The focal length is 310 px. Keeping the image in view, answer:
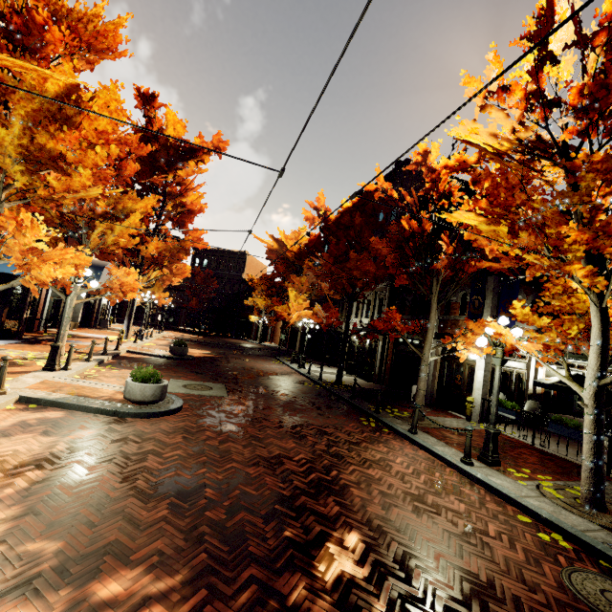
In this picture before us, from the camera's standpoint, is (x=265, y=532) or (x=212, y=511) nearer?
(x=265, y=532)

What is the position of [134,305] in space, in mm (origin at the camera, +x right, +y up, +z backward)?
(-12034, 34, -21453)

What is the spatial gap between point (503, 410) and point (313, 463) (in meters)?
8.33

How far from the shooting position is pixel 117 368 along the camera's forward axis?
40.3ft

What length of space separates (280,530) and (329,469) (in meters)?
2.23

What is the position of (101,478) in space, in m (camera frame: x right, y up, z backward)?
(-3.05, -2.58, -4.58)

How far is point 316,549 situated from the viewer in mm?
3805

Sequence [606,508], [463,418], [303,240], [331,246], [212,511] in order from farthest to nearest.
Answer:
[303,240] > [331,246] > [463,418] > [606,508] > [212,511]

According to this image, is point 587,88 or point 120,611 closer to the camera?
point 120,611

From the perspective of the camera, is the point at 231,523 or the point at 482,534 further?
the point at 482,534

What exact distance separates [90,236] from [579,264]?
47.7 feet

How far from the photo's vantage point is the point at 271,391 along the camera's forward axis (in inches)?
496

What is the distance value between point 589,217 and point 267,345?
36.2 meters

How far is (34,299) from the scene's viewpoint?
1842 centimetres

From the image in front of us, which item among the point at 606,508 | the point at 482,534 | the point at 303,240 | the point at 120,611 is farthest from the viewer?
the point at 303,240

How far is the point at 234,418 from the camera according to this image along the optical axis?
27.6 feet

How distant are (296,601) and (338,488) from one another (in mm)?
2526

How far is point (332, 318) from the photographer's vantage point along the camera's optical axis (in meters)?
15.1

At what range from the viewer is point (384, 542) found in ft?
13.6

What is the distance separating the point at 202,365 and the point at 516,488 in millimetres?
14064

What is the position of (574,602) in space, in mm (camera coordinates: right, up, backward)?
(3157, -3495, -3602)

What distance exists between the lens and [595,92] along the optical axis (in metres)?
5.32

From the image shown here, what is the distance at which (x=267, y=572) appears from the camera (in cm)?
333
